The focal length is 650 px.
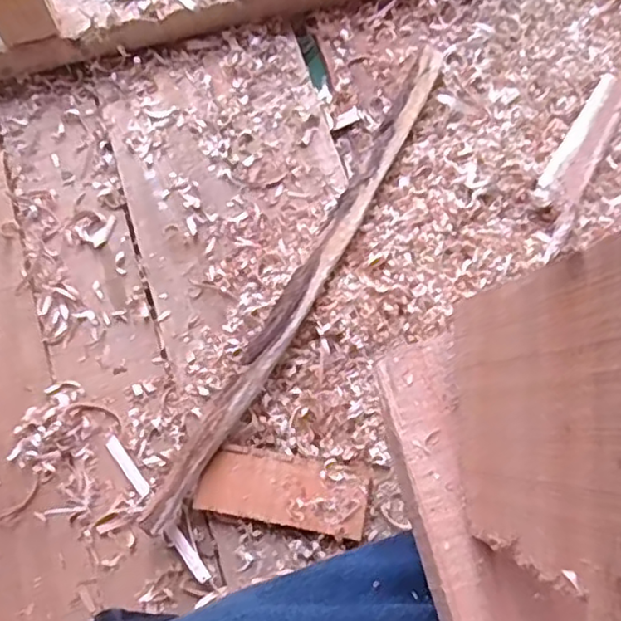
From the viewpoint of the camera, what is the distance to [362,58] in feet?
1.832

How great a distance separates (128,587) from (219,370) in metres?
0.160

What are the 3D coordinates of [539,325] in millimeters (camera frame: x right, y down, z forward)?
(79, 5, 224)

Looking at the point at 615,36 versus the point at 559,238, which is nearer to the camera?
the point at 559,238

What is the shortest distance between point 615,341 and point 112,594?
0.385 meters

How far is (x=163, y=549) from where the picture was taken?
44.9 centimetres

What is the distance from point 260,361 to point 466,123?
0.263 m

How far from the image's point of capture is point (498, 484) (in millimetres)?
249

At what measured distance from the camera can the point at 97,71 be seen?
0.539 m

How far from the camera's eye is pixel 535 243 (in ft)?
1.660

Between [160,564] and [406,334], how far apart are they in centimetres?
23.9

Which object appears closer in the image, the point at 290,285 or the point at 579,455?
the point at 579,455

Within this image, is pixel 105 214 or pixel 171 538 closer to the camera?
pixel 171 538

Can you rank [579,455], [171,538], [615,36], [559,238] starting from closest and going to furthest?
[579,455], [171,538], [559,238], [615,36]

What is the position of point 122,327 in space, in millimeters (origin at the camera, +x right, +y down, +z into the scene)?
(-142, 13, 491)

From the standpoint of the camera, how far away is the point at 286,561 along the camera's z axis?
0.449 m

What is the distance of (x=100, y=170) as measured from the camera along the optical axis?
0.521 meters

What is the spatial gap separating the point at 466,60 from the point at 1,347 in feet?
1.448

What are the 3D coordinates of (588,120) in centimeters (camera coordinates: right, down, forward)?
(22.3, -15.2, 52.1)

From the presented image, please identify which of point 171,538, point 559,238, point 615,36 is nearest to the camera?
point 171,538

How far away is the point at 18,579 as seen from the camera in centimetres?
44.0

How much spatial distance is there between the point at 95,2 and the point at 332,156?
0.223 m

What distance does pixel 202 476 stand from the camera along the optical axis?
1.472 ft
